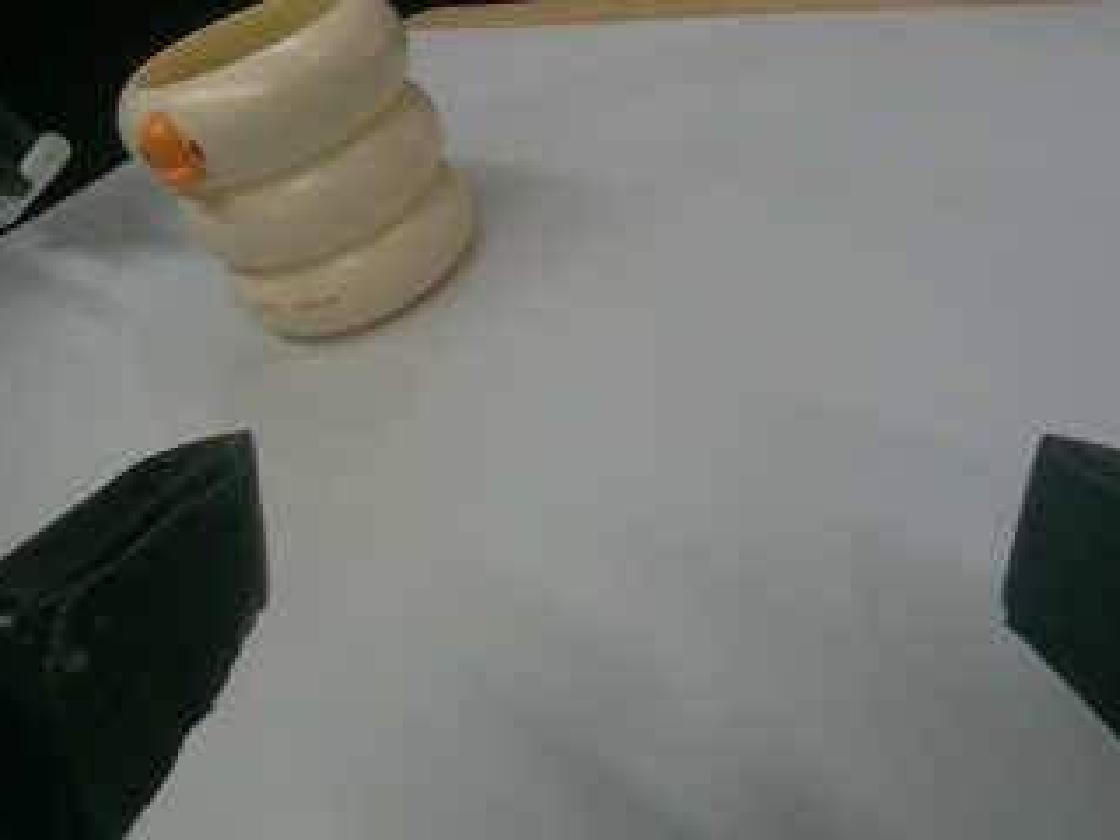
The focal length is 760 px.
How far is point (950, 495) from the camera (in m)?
0.168
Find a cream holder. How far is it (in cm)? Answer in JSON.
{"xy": [281, 127], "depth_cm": 23.1}
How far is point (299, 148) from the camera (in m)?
0.238
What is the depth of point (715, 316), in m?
0.235
